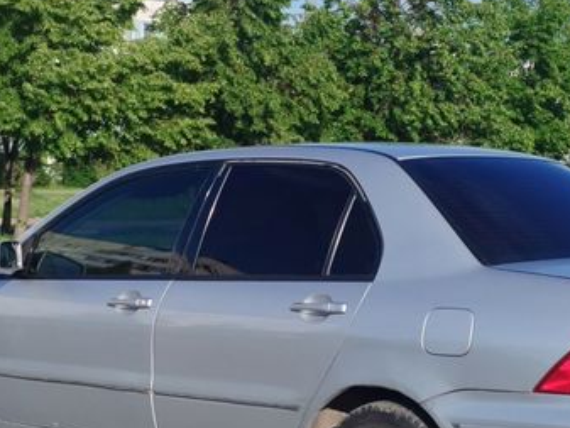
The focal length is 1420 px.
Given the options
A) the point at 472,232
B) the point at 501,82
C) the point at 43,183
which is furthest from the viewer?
the point at 43,183

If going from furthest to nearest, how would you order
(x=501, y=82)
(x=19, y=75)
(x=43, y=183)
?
(x=43, y=183), (x=501, y=82), (x=19, y=75)

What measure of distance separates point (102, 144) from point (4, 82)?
2.61 meters

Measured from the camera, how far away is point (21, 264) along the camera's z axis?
7.14m

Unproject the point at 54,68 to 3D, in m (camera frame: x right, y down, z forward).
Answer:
(-5.11, -3.24, 31.72)

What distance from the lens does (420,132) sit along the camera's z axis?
36.7 m

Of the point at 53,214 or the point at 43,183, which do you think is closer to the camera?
the point at 53,214

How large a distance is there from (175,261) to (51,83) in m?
26.0

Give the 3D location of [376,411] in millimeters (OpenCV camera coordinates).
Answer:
(356, 770, 5510)

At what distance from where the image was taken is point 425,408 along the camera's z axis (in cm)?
531

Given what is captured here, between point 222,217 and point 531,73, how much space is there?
3639 cm

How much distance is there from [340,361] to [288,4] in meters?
32.5

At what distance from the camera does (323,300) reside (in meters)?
5.75

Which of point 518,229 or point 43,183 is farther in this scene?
point 43,183

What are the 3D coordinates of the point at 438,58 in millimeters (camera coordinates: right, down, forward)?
(3962, -4007, 36392)

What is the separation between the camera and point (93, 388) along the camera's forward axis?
6.59 meters

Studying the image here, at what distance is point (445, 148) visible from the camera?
6511 mm

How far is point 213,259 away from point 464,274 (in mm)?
1336

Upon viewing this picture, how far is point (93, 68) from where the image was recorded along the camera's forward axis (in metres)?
31.8

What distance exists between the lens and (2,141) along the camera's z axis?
114ft

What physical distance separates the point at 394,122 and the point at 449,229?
3157 cm

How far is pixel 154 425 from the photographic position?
6.34 meters

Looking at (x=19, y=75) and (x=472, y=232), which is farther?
(x=19, y=75)
